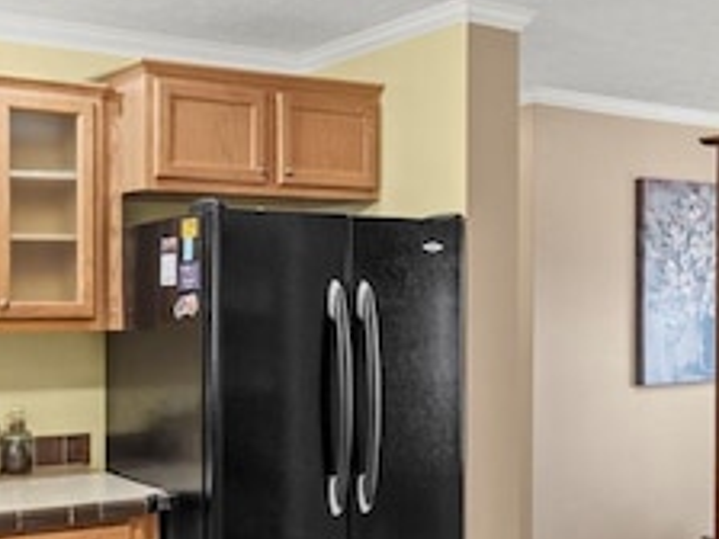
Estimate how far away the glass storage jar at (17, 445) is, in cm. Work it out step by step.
Opposite edges: (16, 409), (18, 474)
Real span ~ 22.1 cm
Span in the image = sqrt((18 - 16)**2 + (474 - 409)**2) = 65 px
Focal length ~ 1190 px
Distance = focal length * real span / span in the image = 1190 * 22.1 / 65 = 404.6 cm
